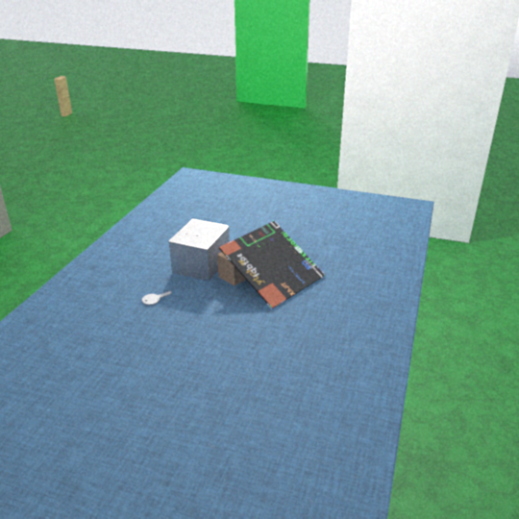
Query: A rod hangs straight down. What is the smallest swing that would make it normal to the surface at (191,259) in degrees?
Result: 90 deg
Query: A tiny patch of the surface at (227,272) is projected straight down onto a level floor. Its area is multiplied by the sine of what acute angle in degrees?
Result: 0 deg
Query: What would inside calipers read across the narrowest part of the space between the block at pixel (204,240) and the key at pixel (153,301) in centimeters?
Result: 5 cm
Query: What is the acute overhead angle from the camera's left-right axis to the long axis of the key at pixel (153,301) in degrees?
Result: 53 deg
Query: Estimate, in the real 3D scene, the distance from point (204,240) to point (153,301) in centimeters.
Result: 12 cm
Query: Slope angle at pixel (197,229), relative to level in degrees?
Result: 0 deg
